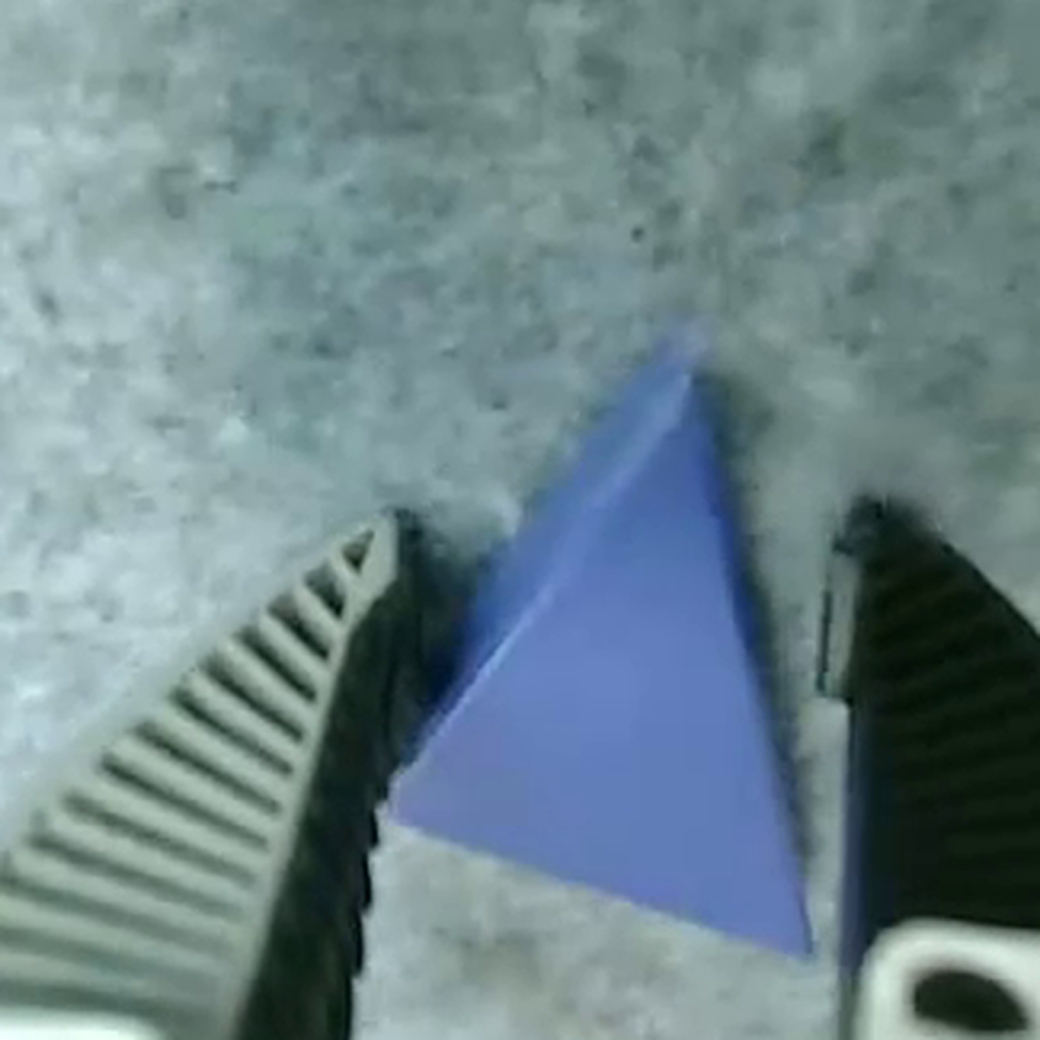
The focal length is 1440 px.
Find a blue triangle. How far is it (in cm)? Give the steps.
Location: (596, 747)
Edge pixels: (439, 707), (750, 647)
Span in pixels = sqrt((750 - 439)**2 + (707 - 647)**2) = 317 px
Real span ~ 2.7 cm
Depth = focal length * real span / span in pixels = 1440 * 2.7 / 317 = 12.3 cm
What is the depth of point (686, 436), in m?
0.112
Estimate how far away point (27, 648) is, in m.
0.121
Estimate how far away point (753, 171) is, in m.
0.106
